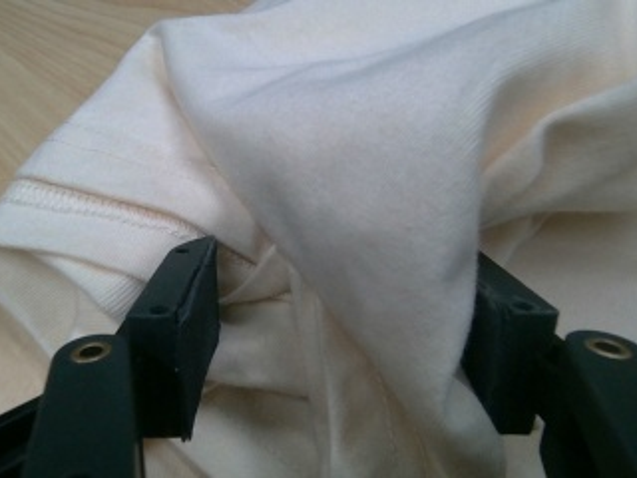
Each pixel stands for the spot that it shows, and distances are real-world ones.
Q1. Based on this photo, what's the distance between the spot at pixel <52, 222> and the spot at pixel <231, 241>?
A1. Approximately 4.7 centimeters.

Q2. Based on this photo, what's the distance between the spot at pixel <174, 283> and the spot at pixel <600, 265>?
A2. Approximately 11.2 centimeters.

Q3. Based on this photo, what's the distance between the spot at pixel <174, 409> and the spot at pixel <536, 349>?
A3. Approximately 5.9 centimeters.

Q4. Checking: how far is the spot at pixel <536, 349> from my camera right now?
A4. Approximately 7.3 centimeters.

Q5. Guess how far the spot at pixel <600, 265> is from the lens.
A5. Approximately 12.3 centimeters.

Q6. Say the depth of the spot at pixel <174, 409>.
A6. Approximately 6.7 centimeters.

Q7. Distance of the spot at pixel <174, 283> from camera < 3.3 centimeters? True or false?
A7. False.

